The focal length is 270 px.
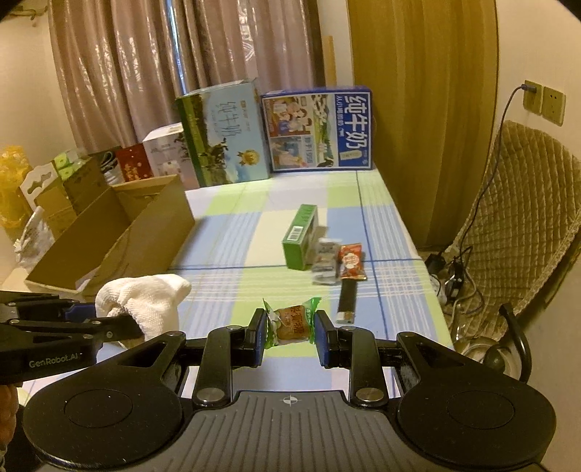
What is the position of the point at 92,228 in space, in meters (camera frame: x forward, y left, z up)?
(0.500, 0.451, 0.052)

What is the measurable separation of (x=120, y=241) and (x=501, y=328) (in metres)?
0.938

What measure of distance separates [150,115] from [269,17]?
950mm

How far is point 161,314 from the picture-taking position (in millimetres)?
176

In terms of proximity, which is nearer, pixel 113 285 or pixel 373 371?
pixel 373 371

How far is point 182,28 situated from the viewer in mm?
1055

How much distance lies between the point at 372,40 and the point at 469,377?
2.634ft

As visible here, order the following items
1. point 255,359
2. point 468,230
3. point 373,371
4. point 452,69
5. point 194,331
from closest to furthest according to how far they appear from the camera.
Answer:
point 373,371 → point 255,359 → point 194,331 → point 452,69 → point 468,230

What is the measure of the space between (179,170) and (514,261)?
0.987 meters

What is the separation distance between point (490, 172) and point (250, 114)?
73.6 cm

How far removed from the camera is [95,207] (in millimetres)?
506

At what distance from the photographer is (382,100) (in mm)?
663

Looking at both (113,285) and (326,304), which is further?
(326,304)

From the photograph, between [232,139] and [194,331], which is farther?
[232,139]

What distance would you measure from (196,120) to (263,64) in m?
0.948

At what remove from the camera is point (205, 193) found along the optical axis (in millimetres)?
717

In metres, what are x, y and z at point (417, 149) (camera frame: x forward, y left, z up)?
(0.756, -0.406, 0.324)

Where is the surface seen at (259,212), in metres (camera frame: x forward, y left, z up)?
(0.606, 0.069, 0.086)

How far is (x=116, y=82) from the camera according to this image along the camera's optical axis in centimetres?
121.3

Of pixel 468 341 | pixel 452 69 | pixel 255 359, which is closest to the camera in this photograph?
pixel 255 359

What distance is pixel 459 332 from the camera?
0.505 meters

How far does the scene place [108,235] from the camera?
0.552 meters

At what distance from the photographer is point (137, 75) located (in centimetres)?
122.4
